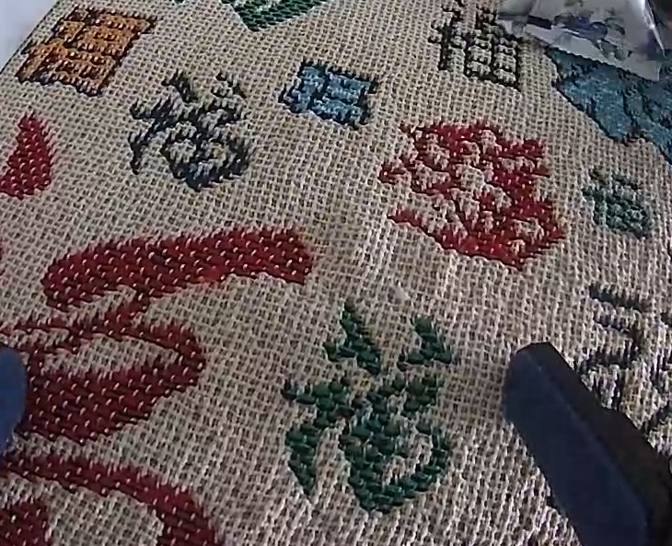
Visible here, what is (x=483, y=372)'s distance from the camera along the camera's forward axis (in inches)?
4.73

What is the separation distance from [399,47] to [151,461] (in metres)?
0.130

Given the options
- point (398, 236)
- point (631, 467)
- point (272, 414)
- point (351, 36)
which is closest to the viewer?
point (631, 467)

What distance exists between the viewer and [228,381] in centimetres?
11.2

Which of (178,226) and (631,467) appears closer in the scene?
(631,467)

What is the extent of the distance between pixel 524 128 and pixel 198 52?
0.315 ft

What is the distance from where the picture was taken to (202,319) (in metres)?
0.117

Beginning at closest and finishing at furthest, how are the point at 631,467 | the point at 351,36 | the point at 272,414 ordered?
the point at 631,467, the point at 272,414, the point at 351,36

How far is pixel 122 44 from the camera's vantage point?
0.490 feet

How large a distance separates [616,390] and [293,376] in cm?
7.5

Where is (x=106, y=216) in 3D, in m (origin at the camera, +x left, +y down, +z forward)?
(0.054, -0.012, 0.125)

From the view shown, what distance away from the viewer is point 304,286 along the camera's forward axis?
0.124 m

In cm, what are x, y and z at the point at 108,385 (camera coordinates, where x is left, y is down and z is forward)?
(4.6, 2.4, 10.9)

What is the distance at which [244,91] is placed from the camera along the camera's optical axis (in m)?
0.145

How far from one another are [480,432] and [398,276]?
0.039 meters

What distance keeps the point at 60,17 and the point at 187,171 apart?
3.06 inches

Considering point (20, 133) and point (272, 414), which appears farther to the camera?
point (20, 133)

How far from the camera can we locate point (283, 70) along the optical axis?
14.9 cm

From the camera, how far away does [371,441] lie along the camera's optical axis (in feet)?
0.366

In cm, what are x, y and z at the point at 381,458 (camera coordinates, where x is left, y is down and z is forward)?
(-1.0, 3.8, 11.0)

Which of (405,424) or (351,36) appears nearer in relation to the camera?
(405,424)

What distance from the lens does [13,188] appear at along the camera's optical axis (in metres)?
0.125

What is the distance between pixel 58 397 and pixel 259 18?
0.121 meters
